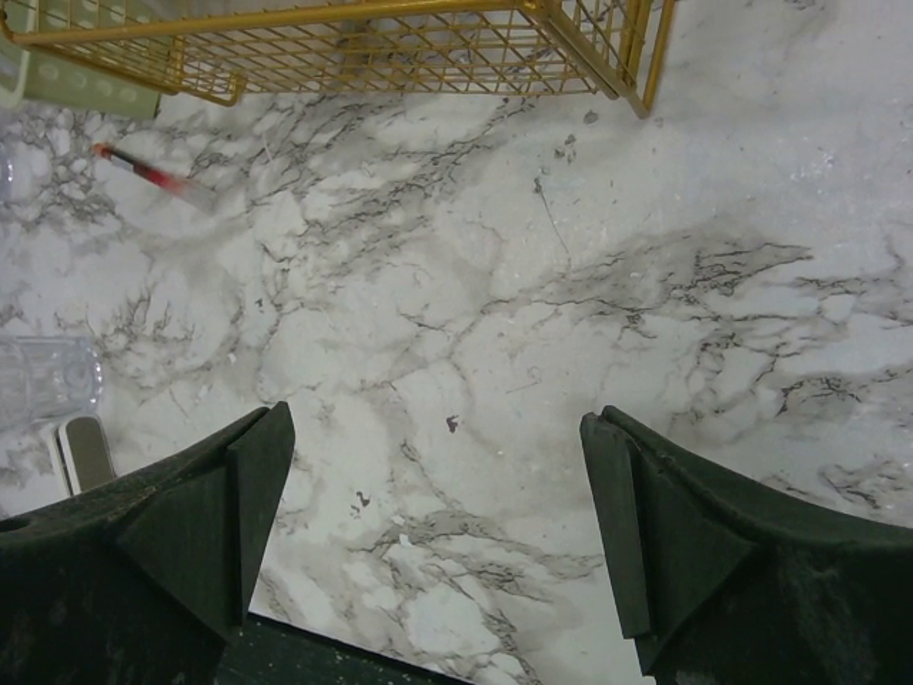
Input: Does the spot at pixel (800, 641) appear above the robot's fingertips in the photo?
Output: No.
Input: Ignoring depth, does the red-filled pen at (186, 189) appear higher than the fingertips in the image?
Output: Yes.
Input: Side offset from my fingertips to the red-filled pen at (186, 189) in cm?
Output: For the red-filled pen at (186, 189): 17.4cm to the left.
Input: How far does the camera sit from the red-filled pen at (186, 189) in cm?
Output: I'd say 36.5cm.
